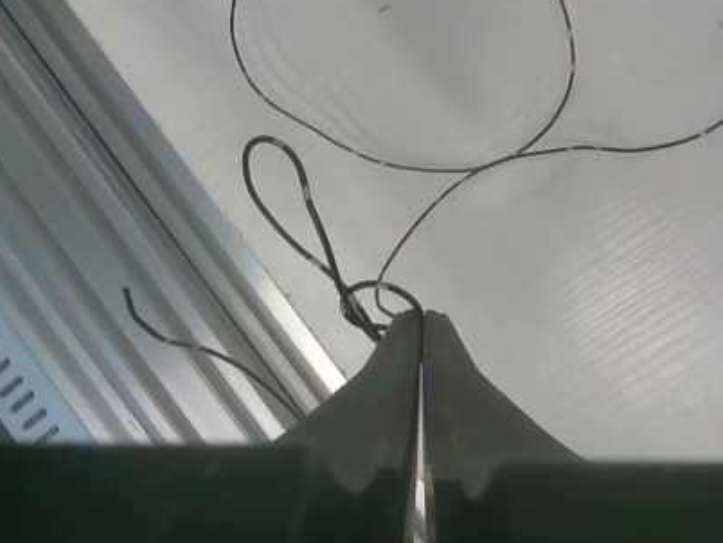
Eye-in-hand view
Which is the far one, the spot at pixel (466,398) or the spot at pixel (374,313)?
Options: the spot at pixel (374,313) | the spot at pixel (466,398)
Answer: the spot at pixel (374,313)
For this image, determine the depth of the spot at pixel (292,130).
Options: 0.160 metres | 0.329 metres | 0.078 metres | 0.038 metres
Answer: 0.329 metres
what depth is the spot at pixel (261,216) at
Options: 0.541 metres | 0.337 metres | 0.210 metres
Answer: 0.337 metres
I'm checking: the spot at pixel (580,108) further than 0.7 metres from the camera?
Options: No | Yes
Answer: No
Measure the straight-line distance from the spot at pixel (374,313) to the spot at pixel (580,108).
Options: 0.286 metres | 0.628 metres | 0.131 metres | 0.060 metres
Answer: 0.131 metres
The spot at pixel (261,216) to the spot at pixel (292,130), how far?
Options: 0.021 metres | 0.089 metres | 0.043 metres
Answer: 0.043 metres
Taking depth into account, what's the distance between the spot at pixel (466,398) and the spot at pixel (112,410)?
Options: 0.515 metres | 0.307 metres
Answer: 0.307 metres
